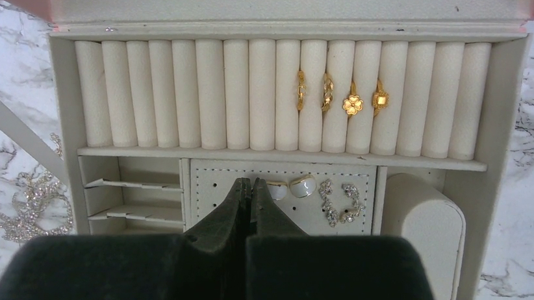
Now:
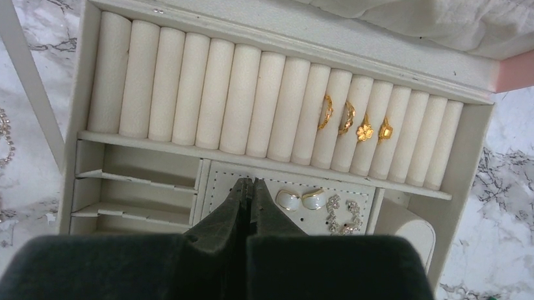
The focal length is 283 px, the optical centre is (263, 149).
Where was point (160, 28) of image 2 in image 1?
[125, 43]
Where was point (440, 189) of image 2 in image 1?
[473, 158]
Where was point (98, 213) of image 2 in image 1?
[107, 216]
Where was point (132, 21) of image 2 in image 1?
[100, 43]
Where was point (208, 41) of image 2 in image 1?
[168, 44]
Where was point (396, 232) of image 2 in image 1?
[406, 216]
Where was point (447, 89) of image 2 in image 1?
[449, 33]
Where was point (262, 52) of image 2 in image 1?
[223, 41]
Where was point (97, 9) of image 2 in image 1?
[68, 41]
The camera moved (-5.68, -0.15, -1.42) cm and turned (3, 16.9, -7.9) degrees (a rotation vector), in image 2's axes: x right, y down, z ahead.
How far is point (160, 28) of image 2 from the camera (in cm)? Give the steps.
Match in image 1: (125, 43)
Lens distortion: small
With the camera's turn undone = (125, 43) rotated by (-3, -16.9, 7.9) degrees = (25, 12)
Shift in x = 25 - 160 = -135 px
Pixels from centre = 25 - 263 = -238 px
Depth = (focal length × move right - pixels from centre × move ahead) / shift = (283 × (-5.68) - (-238) × (-1.42)) / (-135) = (-1607.44 - 337.96) / (-135) = -1945.4 / (-135) = 14.4 cm
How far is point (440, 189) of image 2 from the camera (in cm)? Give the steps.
Match in image 1: (473, 158)
Lens distortion: small
With the camera's turn undone = (473, 158) rotated by (-3, -16.9, 7.9) degrees = (362, 190)
Shift in x = 362 - 440 = -78 px
Pixels from centre = 362 - 263 = 99 px
Depth = (focal length × move right - pixels from centre × move ahead) / shift = (283 × (-5.68) - 99 × (-1.42)) / (-78) = (-1607.44 - (-140.58)) / (-78) = -1466.86 / (-78) = 18.8 cm
